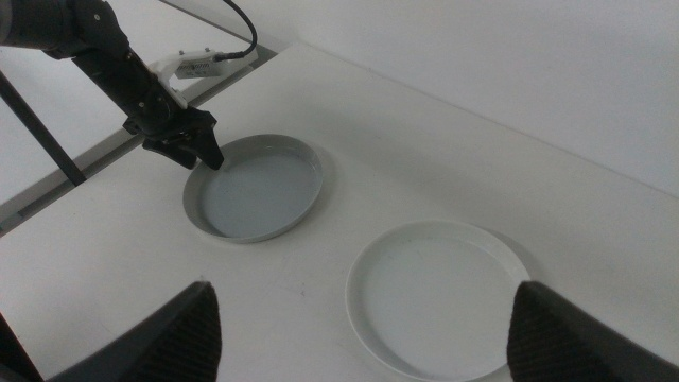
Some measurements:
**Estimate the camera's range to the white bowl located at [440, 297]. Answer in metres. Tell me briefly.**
The white bowl located at [440, 297] appears at a camera distance of 0.492 m.

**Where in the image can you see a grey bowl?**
[256, 189]

